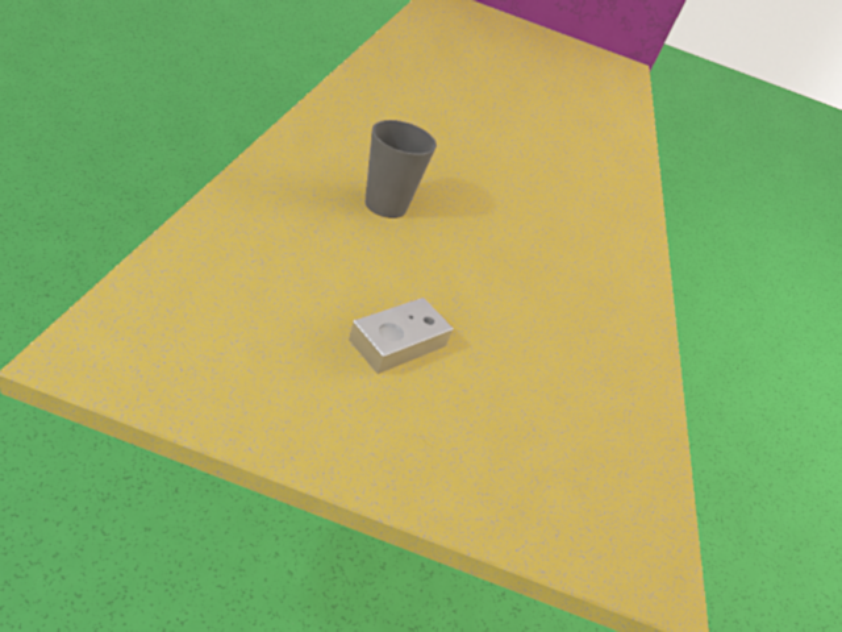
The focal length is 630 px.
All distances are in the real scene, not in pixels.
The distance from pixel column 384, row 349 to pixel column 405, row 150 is 34.9 cm.
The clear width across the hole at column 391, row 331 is 2.7 cm.
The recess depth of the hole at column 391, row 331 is 0.5 cm.
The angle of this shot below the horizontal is 41°.
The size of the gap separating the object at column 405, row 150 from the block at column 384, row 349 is 18.7 cm.
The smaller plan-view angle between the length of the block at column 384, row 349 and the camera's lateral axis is 39°.
